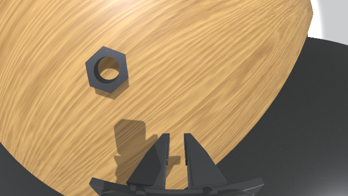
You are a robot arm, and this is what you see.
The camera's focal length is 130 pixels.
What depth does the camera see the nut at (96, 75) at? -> 4.0 inches
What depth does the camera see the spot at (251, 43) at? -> 7.2 inches
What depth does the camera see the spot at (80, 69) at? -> 4.2 inches
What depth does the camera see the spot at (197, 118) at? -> 7.3 inches
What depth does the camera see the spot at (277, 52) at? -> 9.0 inches
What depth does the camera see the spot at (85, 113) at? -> 4.8 inches
